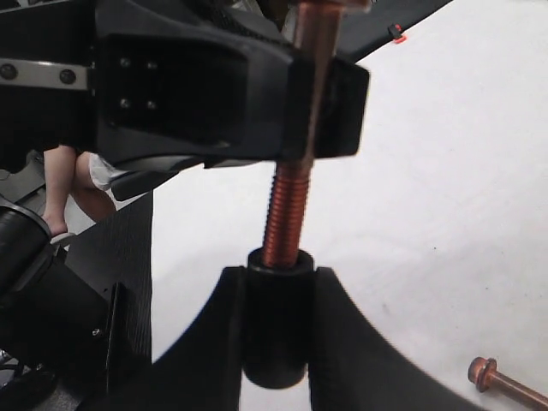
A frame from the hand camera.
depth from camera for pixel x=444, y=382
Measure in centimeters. 25.3 cm
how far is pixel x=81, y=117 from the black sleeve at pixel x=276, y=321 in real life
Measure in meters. 0.097 m
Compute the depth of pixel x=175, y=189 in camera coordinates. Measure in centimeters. 63.9 cm
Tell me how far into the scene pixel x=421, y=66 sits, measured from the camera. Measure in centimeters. 55.6 cm
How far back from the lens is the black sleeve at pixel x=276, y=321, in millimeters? 105 mm
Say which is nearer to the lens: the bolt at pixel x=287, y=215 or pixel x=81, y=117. the bolt at pixel x=287, y=215
